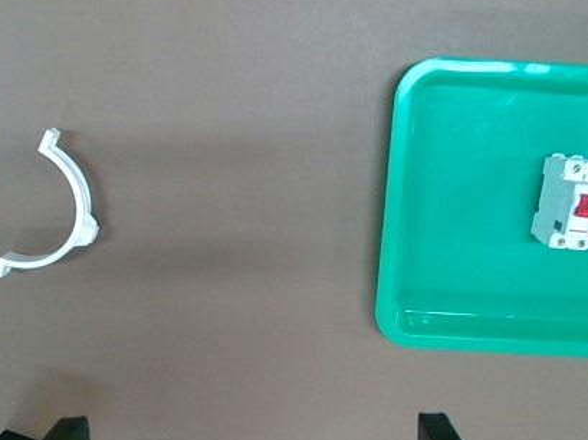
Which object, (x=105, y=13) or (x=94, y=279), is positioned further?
(x=94, y=279)

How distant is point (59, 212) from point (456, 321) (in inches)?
15.49

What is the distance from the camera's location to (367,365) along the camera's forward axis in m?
0.558

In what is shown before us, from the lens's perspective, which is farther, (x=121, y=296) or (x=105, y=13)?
(x=121, y=296)

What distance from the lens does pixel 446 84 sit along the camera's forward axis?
1.602 ft

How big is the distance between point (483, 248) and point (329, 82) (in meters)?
0.212

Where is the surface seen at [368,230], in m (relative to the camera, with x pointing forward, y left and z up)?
(0.524, -0.070, -0.010)

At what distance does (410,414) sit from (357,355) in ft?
0.285

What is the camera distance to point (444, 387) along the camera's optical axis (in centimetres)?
56.1

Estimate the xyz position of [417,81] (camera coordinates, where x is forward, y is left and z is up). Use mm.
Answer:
(466, -103, 116)

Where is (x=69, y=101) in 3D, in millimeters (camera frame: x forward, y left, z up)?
(501, 203, 107)

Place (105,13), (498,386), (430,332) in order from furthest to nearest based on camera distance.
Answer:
(498,386)
(430,332)
(105,13)

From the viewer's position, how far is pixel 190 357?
1.836 ft

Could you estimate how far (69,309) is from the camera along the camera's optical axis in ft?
1.804

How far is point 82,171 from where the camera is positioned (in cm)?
51.6

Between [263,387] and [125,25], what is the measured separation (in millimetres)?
370

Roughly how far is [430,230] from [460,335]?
102 mm

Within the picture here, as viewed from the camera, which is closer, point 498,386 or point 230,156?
point 230,156

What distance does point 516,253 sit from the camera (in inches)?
20.72

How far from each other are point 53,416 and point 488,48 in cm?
56.0

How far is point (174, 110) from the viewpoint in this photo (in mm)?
501

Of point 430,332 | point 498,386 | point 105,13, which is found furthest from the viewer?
point 498,386

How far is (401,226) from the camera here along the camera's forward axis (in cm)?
51.8
